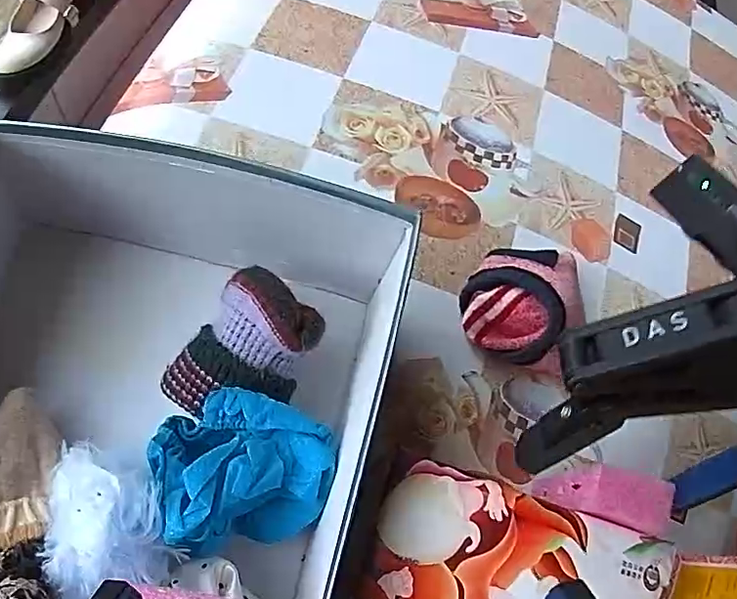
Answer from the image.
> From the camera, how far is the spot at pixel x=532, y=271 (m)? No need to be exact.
About 0.31 m
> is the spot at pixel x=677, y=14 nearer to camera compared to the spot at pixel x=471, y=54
Nope
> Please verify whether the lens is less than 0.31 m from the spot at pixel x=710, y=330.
Yep
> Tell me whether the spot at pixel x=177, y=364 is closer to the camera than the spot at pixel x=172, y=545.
Nope
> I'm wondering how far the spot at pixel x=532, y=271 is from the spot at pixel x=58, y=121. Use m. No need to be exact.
About 0.89 m
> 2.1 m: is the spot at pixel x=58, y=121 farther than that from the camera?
Nope
